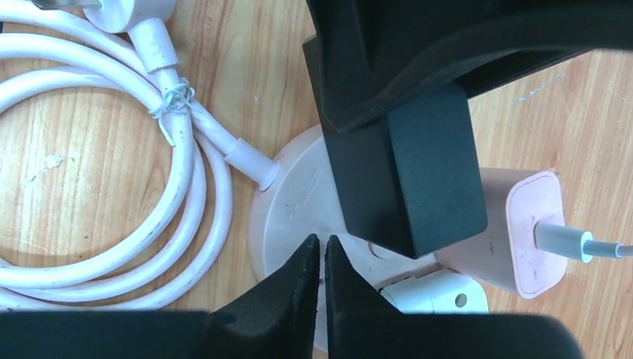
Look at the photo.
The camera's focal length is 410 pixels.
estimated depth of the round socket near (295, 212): 149 mm
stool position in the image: no stool visible
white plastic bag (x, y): no white plastic bag in this image
